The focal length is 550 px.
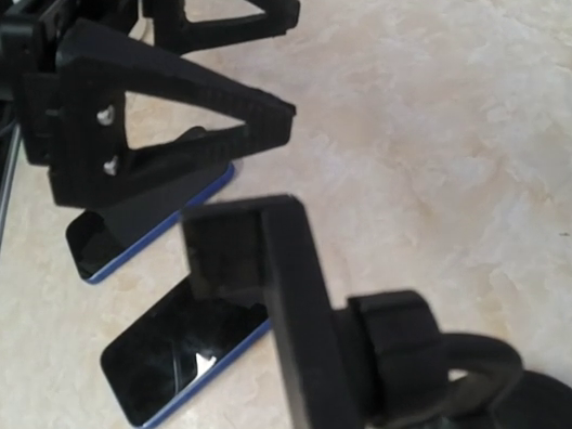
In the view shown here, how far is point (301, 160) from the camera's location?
1.334 feet

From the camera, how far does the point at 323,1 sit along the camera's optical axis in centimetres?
50.7

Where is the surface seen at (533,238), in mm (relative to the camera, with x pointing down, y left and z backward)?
(15, -148, -312)

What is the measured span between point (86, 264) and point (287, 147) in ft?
0.59

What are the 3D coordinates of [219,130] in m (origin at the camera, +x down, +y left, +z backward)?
(-0.030, 0.024, -0.195)

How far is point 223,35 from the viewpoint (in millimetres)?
269

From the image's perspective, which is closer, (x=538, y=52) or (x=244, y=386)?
(x=244, y=386)

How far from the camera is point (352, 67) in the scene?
44.3 centimetres

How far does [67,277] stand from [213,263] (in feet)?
1.19

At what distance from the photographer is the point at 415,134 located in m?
0.38

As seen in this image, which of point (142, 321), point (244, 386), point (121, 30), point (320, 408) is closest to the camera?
point (320, 408)

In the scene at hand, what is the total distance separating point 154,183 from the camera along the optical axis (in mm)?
197

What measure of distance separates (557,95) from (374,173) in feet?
0.47

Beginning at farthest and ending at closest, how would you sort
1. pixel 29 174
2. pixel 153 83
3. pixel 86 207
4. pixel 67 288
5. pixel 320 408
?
pixel 29 174 > pixel 67 288 > pixel 86 207 > pixel 153 83 > pixel 320 408

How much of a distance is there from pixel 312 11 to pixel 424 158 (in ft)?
0.70

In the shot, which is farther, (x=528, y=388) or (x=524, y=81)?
(x=524, y=81)

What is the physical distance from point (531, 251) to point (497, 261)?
21 millimetres

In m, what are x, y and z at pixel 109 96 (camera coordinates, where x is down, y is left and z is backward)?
(-0.037, 0.056, -0.168)

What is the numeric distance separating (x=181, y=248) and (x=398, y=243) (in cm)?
15.8

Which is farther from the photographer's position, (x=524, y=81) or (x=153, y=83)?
(x=524, y=81)

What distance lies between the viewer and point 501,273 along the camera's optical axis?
12.15 inches

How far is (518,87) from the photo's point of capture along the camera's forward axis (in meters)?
0.38

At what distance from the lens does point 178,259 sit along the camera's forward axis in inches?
15.58
